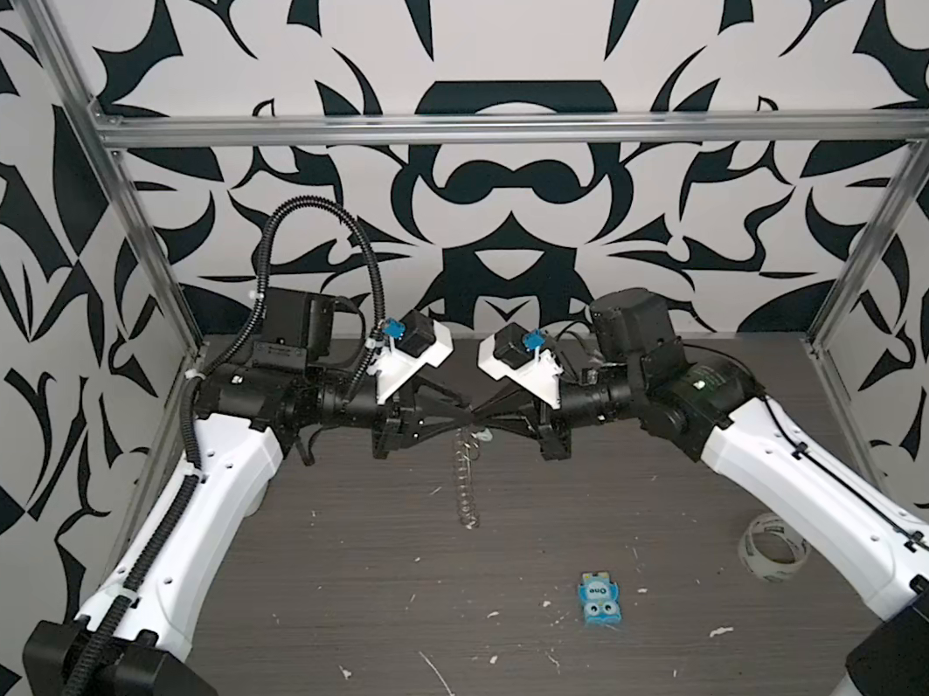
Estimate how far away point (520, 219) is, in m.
1.09
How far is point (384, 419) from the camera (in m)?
0.61
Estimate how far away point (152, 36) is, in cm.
86.0
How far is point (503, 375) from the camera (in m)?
0.62
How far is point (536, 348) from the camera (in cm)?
60.7
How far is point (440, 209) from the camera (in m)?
1.07
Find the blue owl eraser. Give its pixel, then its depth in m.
(601, 598), 0.899 m
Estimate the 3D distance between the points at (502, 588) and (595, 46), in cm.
74.1
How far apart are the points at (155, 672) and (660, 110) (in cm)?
91.9
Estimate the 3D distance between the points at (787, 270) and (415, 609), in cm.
85.9
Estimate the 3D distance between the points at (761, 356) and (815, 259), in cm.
19.0
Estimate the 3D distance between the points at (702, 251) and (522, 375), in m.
0.67
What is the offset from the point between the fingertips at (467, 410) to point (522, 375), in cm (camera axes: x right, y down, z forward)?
5.2, -3.4, -8.2
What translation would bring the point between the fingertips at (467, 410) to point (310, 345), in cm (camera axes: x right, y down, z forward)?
-14.3, -6.1, -8.9
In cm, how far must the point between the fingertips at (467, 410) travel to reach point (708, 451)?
25.2
